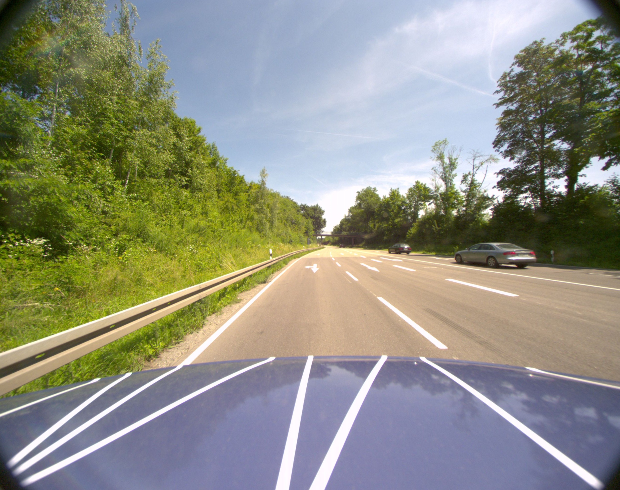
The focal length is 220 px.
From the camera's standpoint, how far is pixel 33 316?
3.99 meters

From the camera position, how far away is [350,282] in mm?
9460

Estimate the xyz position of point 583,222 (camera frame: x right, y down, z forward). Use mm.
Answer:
(20606, -1883, 16485)

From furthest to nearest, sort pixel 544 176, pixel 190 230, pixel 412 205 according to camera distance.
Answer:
pixel 412 205 → pixel 544 176 → pixel 190 230

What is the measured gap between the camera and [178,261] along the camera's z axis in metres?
9.71

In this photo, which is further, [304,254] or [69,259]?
[304,254]

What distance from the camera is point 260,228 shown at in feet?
110

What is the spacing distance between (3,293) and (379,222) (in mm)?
61690

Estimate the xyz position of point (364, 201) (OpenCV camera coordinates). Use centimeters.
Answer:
(1829, -1565, 7449)

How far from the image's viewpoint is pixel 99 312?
16.6 ft

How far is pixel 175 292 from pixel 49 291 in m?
3.10

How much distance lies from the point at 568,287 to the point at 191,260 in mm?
14622

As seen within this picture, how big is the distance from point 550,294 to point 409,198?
50.5 metres

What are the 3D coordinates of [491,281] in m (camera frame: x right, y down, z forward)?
(7.32, 1.37, 8.85)

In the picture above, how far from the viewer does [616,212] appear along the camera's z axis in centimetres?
1562

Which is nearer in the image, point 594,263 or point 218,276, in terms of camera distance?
point 218,276

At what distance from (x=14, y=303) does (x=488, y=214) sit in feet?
124

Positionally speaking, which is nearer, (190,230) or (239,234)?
(190,230)

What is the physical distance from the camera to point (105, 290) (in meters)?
5.69

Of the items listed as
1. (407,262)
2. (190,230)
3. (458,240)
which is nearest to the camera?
(190,230)

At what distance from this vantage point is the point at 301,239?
61.7m

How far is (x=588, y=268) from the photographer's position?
13.2m

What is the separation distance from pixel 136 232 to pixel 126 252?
236 centimetres
